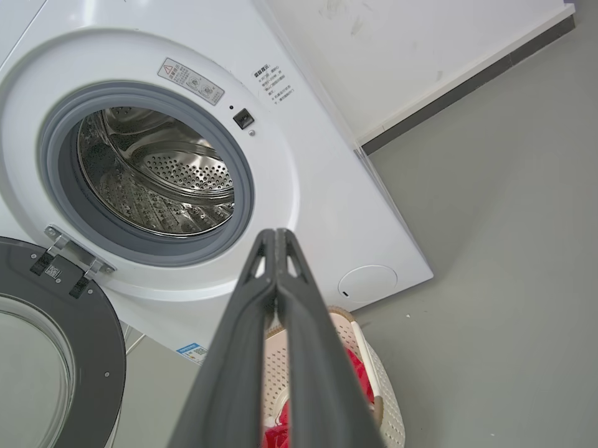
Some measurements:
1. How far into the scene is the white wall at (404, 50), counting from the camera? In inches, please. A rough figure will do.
35 in
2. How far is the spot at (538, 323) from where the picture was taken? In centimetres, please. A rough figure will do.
50 cm
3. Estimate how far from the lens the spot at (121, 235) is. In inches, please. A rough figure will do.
22 in
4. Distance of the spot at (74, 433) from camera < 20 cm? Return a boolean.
false
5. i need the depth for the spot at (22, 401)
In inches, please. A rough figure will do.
17 in
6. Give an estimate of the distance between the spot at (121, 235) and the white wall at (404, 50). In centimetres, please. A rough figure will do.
88 cm
